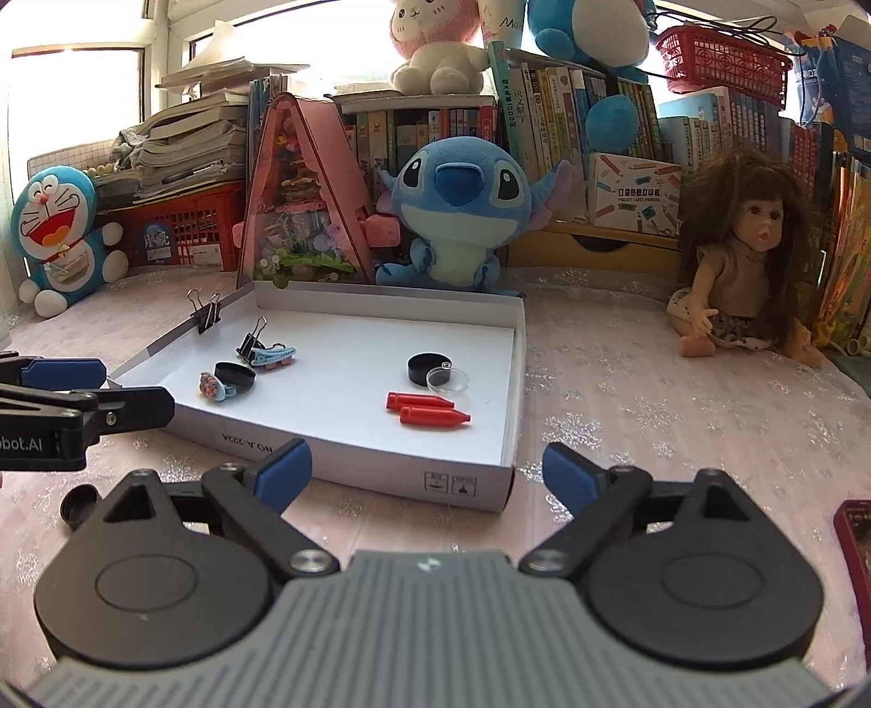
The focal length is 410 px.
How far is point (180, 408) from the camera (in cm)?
22.4
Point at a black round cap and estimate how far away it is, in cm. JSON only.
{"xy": [234, 376], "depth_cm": 28.8}
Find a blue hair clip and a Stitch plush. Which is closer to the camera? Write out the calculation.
Blue hair clip: pixel (275, 355), depth ≈ 32.2 cm
Stitch plush: pixel (458, 212), depth ≈ 38.3 cm
Depths: 32.2 < 38.3
Answer: blue hair clip
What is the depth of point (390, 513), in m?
0.20
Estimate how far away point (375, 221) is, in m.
0.45
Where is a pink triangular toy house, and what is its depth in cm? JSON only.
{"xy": [302, 196], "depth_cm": 42.9}
